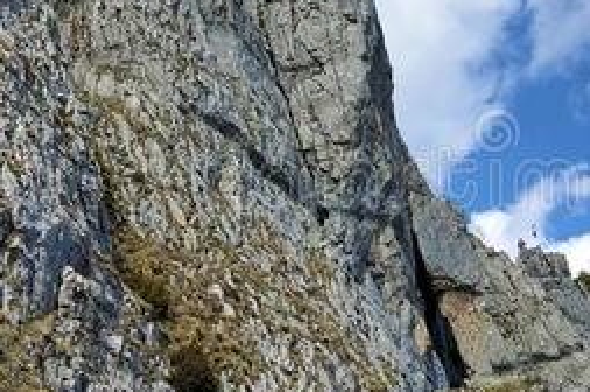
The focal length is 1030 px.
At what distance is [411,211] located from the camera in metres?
68.1

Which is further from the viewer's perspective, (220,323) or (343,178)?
(343,178)

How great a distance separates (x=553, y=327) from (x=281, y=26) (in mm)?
25774

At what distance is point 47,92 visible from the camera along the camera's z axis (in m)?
40.4

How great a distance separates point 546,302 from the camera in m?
67.4

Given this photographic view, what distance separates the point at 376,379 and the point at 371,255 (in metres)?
11.6

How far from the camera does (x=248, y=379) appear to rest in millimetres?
38701

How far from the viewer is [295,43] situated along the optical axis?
61209 millimetres

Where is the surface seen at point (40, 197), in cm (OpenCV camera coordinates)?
(-826, 1, 3448)

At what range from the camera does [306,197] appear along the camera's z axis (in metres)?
54.4

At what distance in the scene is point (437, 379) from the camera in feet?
188

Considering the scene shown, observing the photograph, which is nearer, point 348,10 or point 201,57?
point 201,57

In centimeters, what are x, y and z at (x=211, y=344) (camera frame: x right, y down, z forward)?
(-304, 541, 3846)

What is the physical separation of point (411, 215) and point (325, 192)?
13.1 m

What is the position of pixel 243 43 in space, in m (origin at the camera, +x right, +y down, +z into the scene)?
(-2.79, -8.41, 56.78)

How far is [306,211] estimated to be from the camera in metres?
53.4

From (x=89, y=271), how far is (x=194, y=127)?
15279mm

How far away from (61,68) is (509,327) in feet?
117

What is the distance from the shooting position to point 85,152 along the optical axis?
1590 inches

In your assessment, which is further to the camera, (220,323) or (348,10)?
(348,10)

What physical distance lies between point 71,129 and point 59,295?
1016 cm

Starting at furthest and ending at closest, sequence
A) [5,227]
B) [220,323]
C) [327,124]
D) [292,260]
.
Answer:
[327,124] → [292,260] → [220,323] → [5,227]

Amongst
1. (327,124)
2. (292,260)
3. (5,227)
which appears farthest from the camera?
(327,124)
